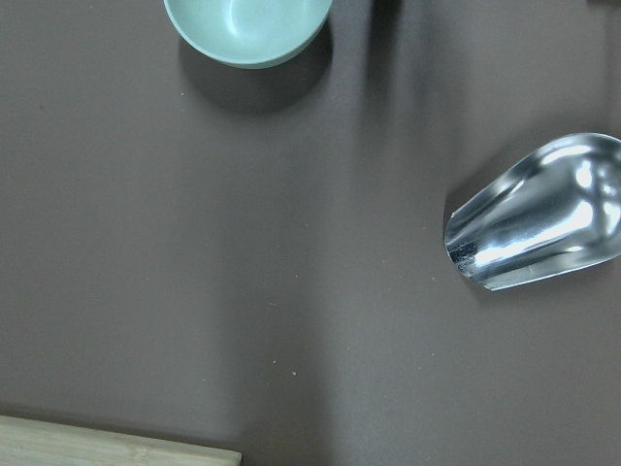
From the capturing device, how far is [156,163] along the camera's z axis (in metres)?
0.397

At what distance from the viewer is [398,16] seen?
38.0 centimetres

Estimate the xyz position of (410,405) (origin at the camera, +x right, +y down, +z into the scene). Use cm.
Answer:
(8.3, 14.6, 37.6)

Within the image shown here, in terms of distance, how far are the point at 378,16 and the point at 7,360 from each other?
1.480ft

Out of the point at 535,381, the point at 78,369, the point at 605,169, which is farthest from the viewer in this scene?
the point at 78,369

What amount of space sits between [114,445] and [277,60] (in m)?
0.344

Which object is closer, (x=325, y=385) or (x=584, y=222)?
(x=584, y=222)

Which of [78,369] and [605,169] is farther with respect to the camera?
[78,369]

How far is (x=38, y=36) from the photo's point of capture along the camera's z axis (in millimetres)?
407

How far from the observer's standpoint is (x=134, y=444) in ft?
1.249

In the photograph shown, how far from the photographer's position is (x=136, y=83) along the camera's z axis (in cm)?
39.9

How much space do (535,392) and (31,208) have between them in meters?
0.465

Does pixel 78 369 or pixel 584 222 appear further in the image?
pixel 78 369

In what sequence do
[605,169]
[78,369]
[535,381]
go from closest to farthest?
[605,169]
[535,381]
[78,369]

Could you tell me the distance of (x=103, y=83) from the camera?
0.401m

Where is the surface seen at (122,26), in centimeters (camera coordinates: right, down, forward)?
(-16.9, -18.3, 40.0)

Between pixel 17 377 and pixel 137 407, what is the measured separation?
11.6cm

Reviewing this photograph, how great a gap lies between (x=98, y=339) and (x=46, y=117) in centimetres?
20.6

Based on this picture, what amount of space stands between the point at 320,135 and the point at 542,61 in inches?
7.58

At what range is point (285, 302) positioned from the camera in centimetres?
38.6

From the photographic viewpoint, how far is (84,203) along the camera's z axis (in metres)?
0.402

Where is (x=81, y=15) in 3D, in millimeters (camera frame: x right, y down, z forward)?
(-208, -196, 404)

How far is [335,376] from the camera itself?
1.253 feet
